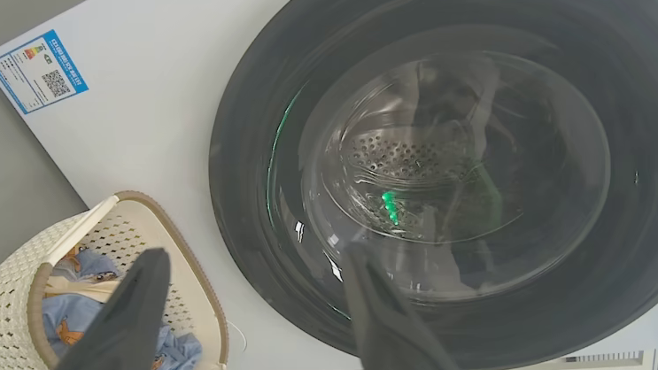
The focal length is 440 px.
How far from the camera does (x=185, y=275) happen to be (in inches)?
22.14

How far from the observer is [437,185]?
51.9 cm

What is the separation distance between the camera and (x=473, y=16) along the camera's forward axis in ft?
1.19

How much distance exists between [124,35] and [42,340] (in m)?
0.28

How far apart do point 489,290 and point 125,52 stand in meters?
0.48

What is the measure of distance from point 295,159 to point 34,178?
32.5cm

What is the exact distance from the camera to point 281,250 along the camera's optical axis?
49.1 centimetres

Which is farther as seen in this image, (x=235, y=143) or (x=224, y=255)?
(x=224, y=255)

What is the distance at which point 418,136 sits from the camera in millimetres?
489

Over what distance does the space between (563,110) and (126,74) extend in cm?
41.8

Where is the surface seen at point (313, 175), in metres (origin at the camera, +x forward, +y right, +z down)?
(0.496, -0.018, -0.010)

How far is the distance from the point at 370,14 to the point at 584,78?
19.0 centimetres

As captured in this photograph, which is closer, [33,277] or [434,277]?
[33,277]

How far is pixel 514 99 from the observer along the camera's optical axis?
442mm

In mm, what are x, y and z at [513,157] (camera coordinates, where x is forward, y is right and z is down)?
(483, 187, -28)

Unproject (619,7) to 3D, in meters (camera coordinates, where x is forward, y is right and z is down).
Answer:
(0.343, 0.209, -0.129)

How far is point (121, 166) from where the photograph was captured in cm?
49.1

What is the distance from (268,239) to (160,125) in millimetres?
171

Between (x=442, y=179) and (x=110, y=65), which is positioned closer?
(x=110, y=65)

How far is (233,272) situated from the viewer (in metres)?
0.57

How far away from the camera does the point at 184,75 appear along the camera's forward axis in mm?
416
